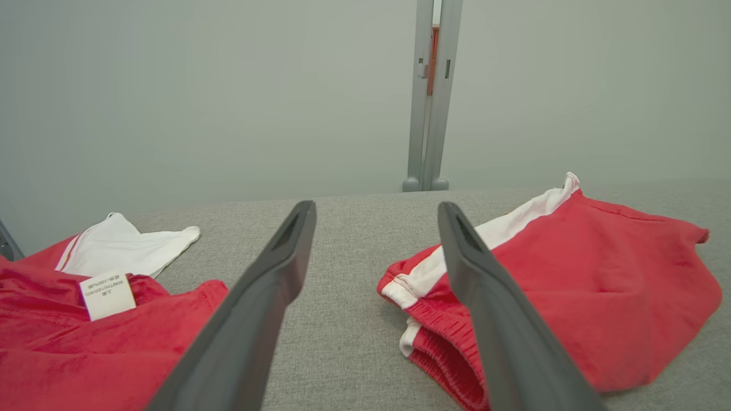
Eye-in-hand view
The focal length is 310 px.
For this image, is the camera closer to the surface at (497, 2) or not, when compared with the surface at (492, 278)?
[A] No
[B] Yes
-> A
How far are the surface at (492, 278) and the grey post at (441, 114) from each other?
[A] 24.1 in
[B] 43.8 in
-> A
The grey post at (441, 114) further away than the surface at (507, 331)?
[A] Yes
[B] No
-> A
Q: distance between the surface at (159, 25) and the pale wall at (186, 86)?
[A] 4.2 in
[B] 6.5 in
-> A
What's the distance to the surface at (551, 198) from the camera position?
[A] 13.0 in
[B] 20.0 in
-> A
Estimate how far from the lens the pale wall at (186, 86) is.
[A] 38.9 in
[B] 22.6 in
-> B
